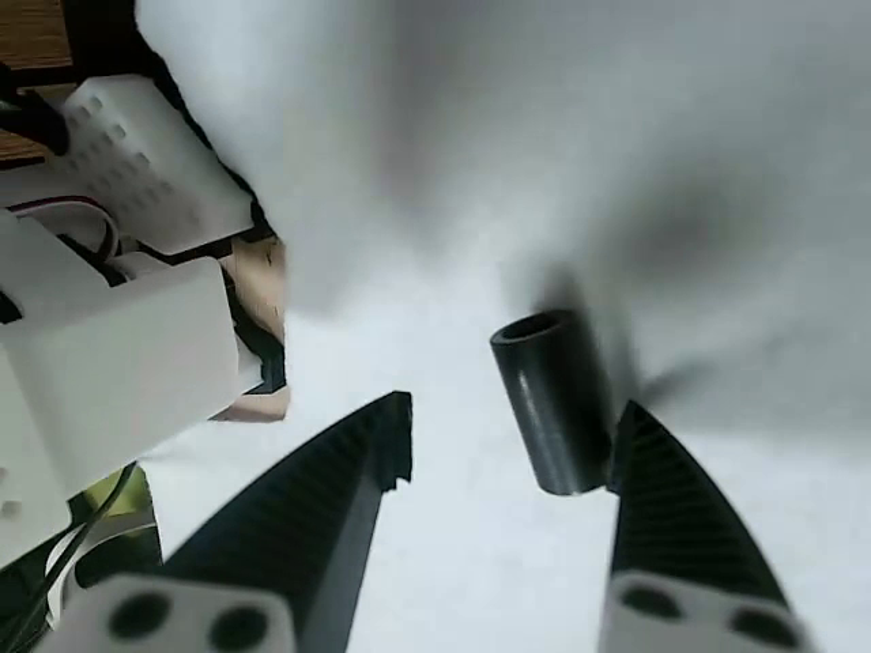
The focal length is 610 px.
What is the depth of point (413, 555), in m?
0.194
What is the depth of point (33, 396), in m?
0.138
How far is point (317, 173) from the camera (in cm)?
15.6
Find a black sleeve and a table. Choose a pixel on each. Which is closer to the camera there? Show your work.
Black sleeve: at (551, 402), depth ≈ 12.8 cm
Table: at (463, 544), depth ≈ 17.7 cm
Comparison: 12.8 < 17.7
Answer: black sleeve
